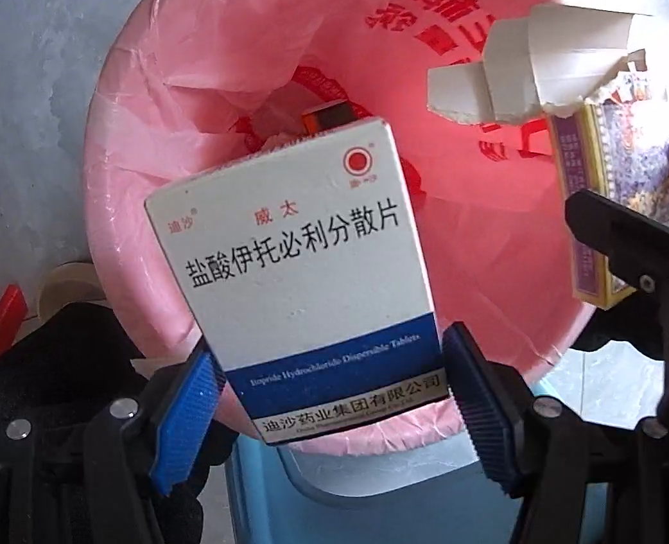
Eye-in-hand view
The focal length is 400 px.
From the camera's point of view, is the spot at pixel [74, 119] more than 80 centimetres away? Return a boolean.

false

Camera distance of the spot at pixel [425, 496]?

26.5 centimetres

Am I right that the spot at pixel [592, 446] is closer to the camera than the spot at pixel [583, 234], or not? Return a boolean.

true

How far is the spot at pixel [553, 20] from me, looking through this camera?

9.3 centimetres

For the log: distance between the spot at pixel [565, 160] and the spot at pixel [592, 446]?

8.9 centimetres

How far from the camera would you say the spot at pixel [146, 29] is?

11.4 centimetres

